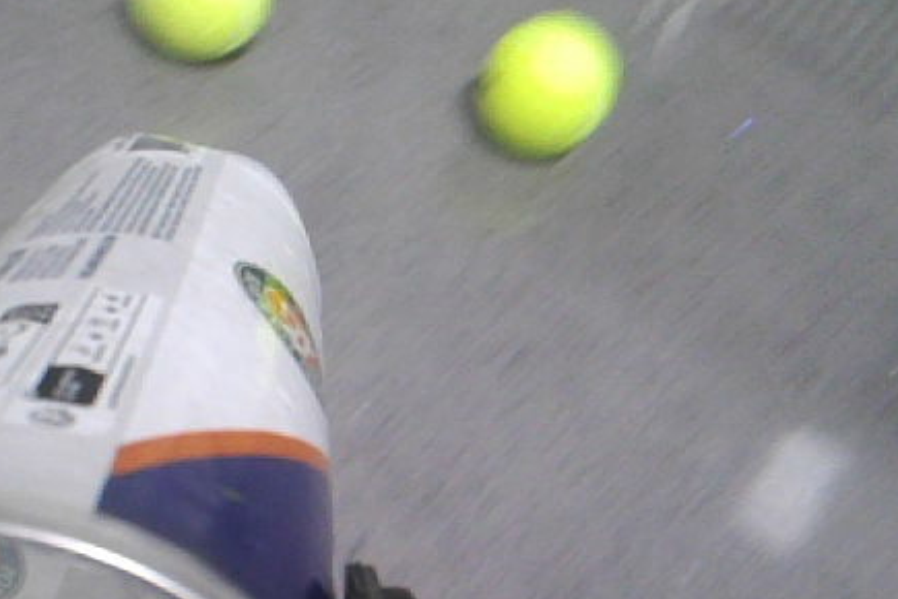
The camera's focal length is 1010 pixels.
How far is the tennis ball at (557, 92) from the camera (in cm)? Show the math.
Real size ≈ 6.4 cm
Endpoints: (502, 38), (593, 128)
Apparent size = √((593 - 502)² + (128 - 38)²) = 128 px
Distance from the camera = focal length × real size / apparent size = 1010 × 6.4 / 128 = 50.5 cm
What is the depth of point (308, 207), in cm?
47.5
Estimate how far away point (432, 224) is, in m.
0.485
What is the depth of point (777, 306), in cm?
50.0
